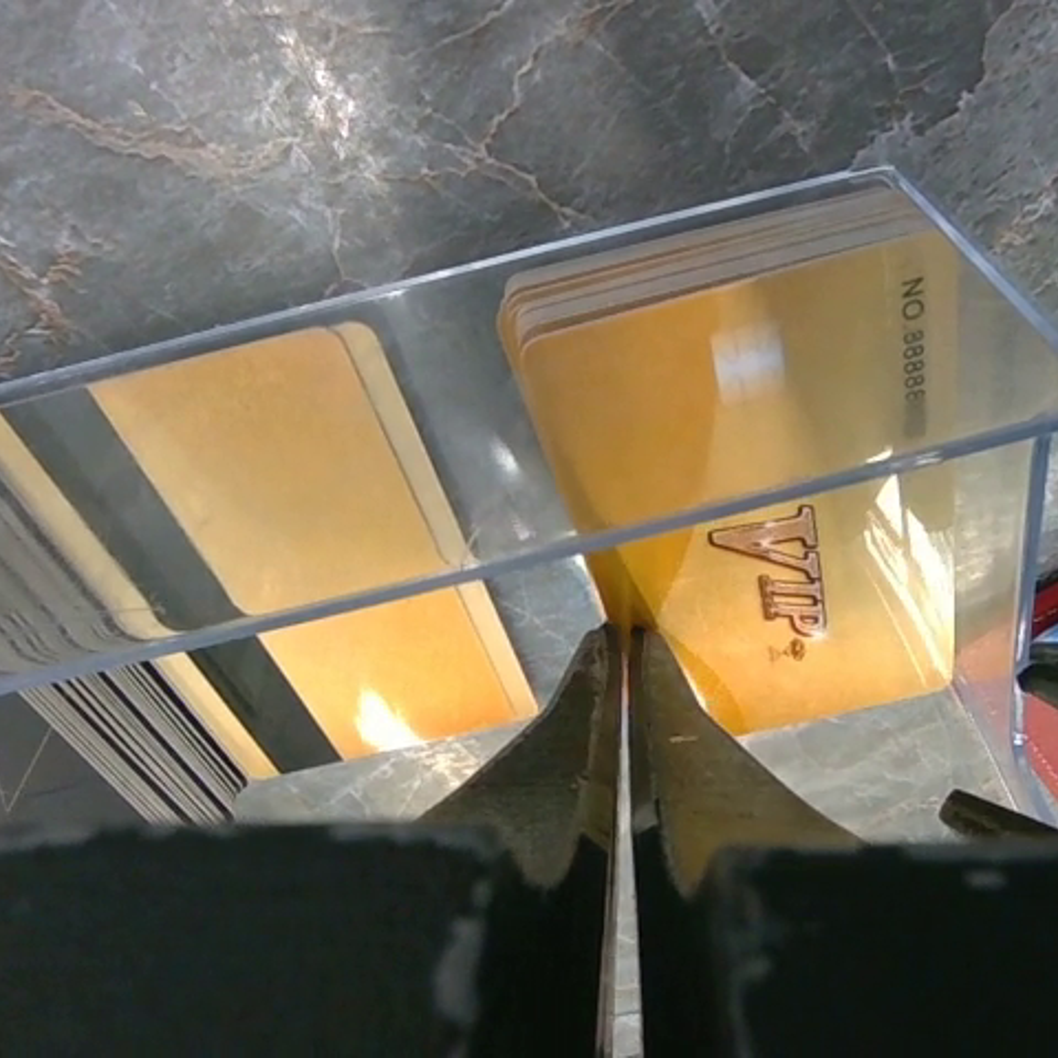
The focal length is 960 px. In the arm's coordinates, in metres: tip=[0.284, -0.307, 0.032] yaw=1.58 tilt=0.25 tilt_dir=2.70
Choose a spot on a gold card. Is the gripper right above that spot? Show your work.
Gold card: pixel (759, 384)
Where the gripper would land: (614, 559)
Error right in the picture ~ 0.015 m
Error up in the picture ~ 0.050 m
Picture right, in the arm's axes = (cos(yaw), sin(yaw)) = (cos(1.58), sin(1.58)) = (-0.009, 1.000)
Picture up, in the arm's axes = (-sin(yaw), cos(yaw)) = (-1.000, -0.009)
Move = error right * picture right + error up * picture up = 0.015 * (-0.009, 1.000) + 0.050 * (-1.000, -0.009) = (-0.050, 0.015) m
Target = tip + move = (0.284, -0.307) + (-0.050, 0.015) = (0.234, -0.292) m
Length of the move = sqrt((-0.050)**2 + 0.015**2) = 0.052 m
Lined up (within 0.02 m)? 0.052 >= 0.02, so no
